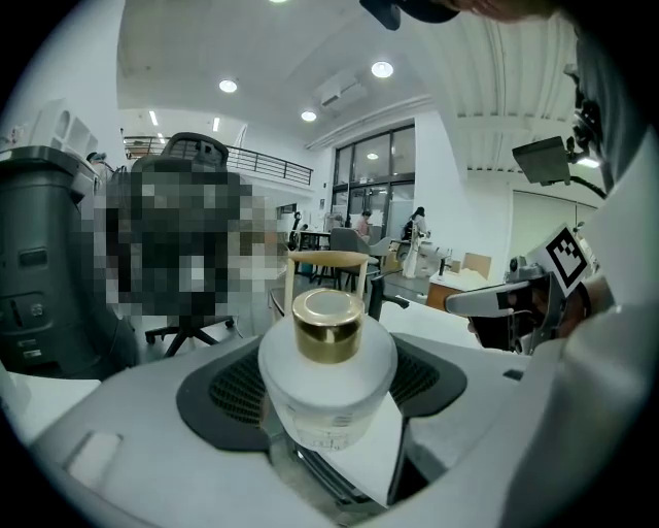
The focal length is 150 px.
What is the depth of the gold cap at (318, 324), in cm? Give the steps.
True span ≈ 2.6 cm
Opposite edges: (294, 322), (361, 330)
Apparent span = √((361 − 294)² + (330 − 322)²) = 67 px
Distance = focal length × true span / apparent span = 150 × 2.6 / 67 = 5.8 cm
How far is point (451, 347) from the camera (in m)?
0.051
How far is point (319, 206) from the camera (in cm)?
613.7
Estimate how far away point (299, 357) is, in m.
0.060
